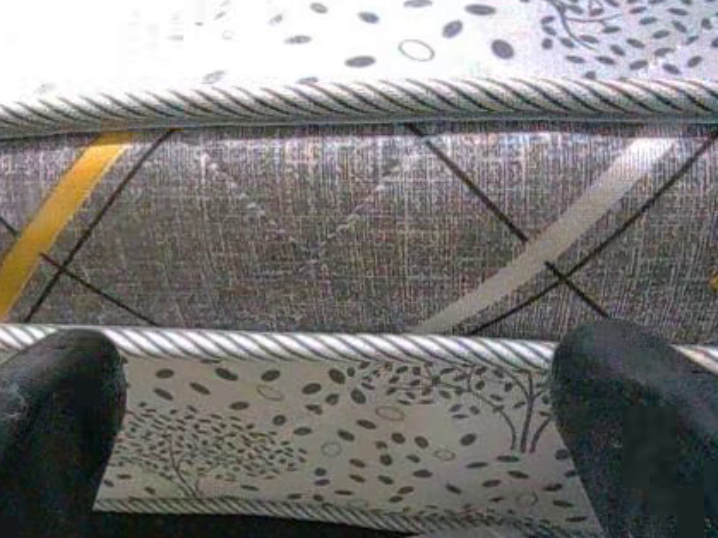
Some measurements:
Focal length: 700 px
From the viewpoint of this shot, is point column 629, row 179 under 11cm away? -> no
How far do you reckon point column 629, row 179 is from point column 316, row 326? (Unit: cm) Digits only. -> 9.0
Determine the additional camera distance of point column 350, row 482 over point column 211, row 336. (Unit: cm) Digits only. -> 8.7
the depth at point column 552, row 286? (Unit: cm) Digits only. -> 19.0
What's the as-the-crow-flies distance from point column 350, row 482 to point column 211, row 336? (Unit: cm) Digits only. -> 11.9
